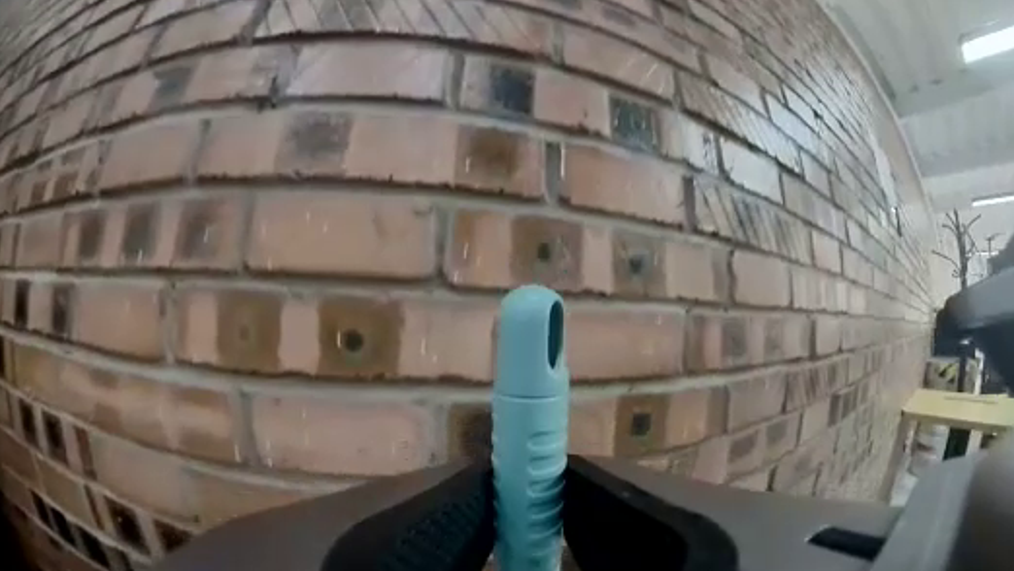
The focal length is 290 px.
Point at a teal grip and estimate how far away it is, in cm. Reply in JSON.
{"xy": [529, 371], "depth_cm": 8.7}
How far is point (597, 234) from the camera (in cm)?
19.5
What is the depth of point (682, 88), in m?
0.231
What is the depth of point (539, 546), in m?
0.085
